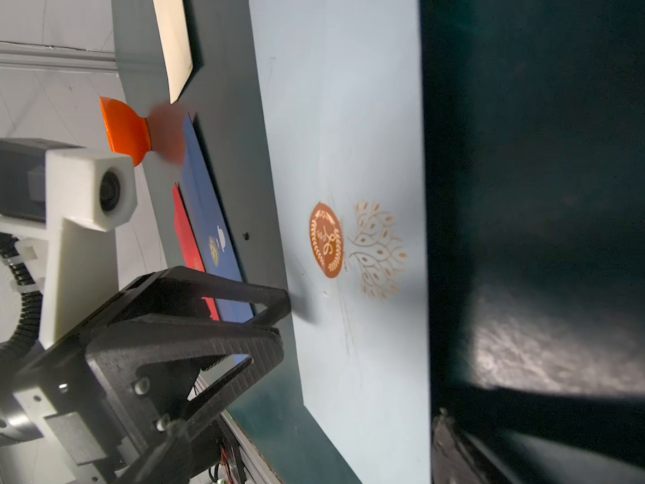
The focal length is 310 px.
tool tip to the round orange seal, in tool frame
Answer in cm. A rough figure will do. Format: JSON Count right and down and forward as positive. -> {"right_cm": 1, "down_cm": -4, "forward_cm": 7}
